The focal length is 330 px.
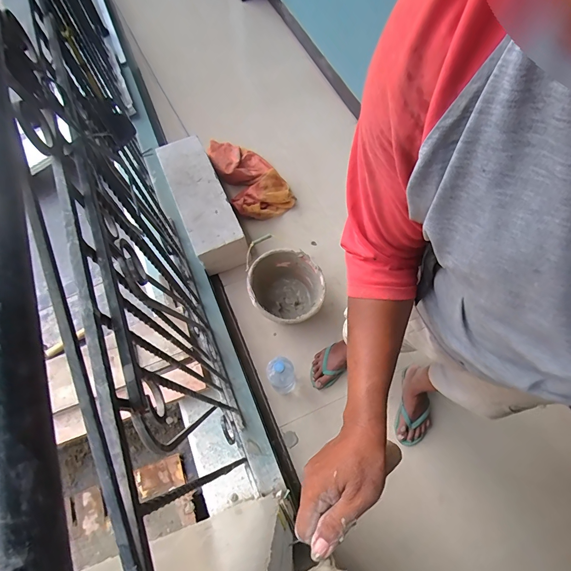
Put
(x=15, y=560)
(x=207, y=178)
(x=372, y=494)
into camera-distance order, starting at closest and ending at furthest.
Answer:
1. (x=15, y=560)
2. (x=372, y=494)
3. (x=207, y=178)

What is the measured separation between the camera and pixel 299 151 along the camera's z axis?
2.071 meters

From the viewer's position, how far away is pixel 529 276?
9.31 inches

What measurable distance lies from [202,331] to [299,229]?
66.1cm

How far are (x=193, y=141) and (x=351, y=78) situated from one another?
3.407 feet

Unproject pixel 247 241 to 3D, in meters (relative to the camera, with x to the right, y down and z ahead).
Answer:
(-0.153, -0.174, 1.328)

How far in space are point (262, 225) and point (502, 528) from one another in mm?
1351

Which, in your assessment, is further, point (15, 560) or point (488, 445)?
point (488, 445)

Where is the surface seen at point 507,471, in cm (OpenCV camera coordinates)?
(74.6, 62.3, 112.2)

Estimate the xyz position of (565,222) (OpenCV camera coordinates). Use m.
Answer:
(0.166, -0.037, 0.198)

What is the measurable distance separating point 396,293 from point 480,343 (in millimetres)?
107

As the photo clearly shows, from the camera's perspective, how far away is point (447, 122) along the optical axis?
0.694ft

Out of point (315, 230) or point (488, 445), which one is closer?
point (488, 445)

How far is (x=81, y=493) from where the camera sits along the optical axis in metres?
1.255

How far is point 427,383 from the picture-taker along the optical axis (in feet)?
3.597

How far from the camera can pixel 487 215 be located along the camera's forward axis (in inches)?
8.98

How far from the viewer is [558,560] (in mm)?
991

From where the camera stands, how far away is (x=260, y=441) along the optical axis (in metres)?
1.106

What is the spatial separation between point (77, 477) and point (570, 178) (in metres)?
1.662

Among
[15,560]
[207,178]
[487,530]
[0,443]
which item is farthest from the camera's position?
[207,178]

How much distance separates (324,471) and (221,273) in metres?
1.163

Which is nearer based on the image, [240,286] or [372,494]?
[372,494]

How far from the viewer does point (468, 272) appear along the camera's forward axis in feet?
0.906
